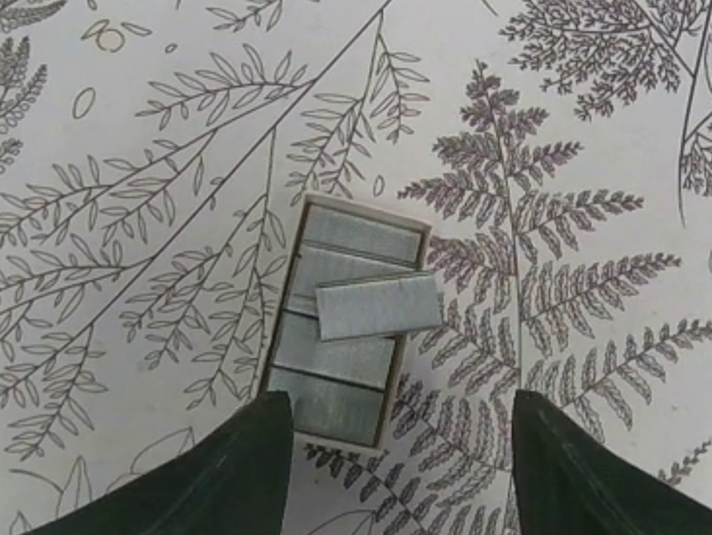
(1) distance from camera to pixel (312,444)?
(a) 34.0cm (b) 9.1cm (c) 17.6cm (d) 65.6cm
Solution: (c) 17.6cm
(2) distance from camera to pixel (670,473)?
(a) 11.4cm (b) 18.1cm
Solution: (b) 18.1cm
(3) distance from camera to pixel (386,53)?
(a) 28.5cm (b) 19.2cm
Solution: (b) 19.2cm
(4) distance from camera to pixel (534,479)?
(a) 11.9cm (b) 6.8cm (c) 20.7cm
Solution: (a) 11.9cm
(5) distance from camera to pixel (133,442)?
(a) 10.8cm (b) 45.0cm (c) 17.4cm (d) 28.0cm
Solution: (c) 17.4cm
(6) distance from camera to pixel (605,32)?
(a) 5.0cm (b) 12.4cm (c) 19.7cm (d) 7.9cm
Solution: (c) 19.7cm
